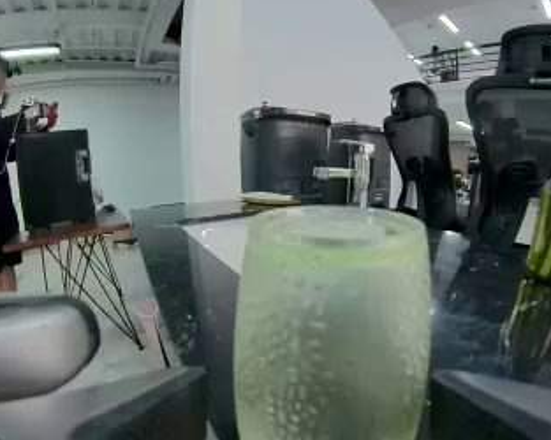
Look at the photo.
Input: What depth would a depth sensor at the camera report for point 492,294?
Options: 49.8 cm | 32.9 cm | 75.5 cm | 21.7 cm
Output: 21.7 cm
Input: what depth is point 226,437 at
Options: 31.0 cm | 17.5 cm | 55.0 cm | 9.9 cm
Output: 9.9 cm
Input: Need the farther of point 169,284 and point 162,242 from the camera.
Options: point 162,242 | point 169,284
Output: point 162,242
Input: Quick one: depth of point 215,268?
Options: 19.7 cm | 31.6 cm
Output: 31.6 cm
Input: Give me the depth of point 479,352.
Options: 24.3 cm | 13.7 cm
Output: 13.7 cm
